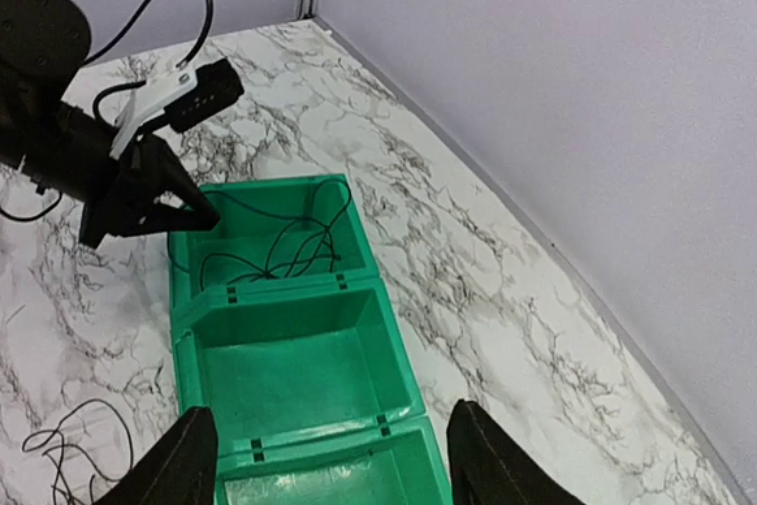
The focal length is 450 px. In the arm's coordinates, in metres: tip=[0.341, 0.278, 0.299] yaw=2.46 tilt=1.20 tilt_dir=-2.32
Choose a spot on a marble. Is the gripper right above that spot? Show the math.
Marble: pixel (44, 324)
Where the gripper would land: (275, 504)
Error right in the picture ≈ -0.234 m
Error up in the picture ≈ 0.135 m
Picture right, in the arm's axes = (cos(yaw), sin(yaw)) = (cos(2.46), sin(2.46)) = (-0.777, 0.630)
Picture up, in the arm's axes = (-sin(yaw), cos(yaw)) = (-0.630, -0.777)
Move = error right × picture right + error up × picture up = -0.234 × (-0.777, 0.630) + 0.135 × (-0.630, -0.777) = (0.097, -0.252) m
Target = tip + move = (0.341, 0.278) + (0.097, -0.252) = (0.438, 0.026) m
Length of the move = √(0.097² + (-0.252)²) = 0.270 m
Lined up (within 0.02 m)? 0.270 ≥ 0.02, so no
